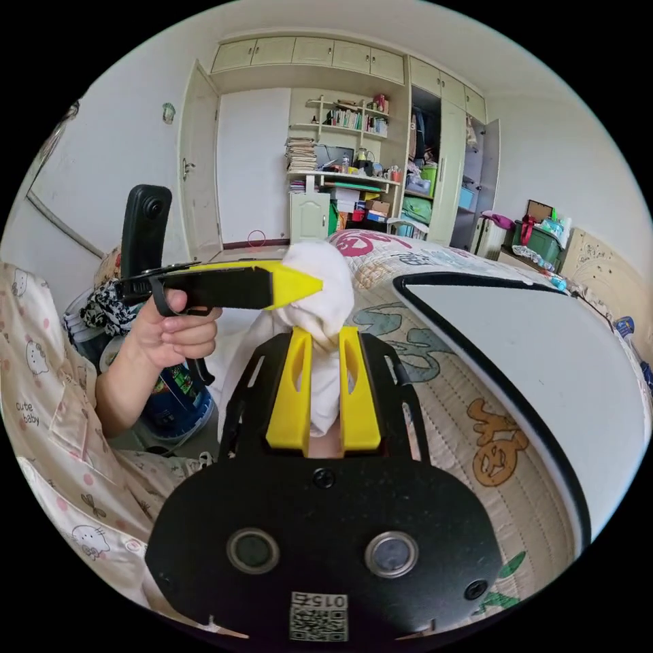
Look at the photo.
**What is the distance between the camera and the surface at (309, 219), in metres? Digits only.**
2.01

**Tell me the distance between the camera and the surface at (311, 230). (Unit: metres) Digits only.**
2.09

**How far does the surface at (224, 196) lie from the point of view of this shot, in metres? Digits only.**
2.18

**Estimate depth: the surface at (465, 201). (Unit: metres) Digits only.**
2.00

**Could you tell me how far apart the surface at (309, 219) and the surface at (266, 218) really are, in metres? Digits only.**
0.90

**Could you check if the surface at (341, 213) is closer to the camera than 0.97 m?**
no

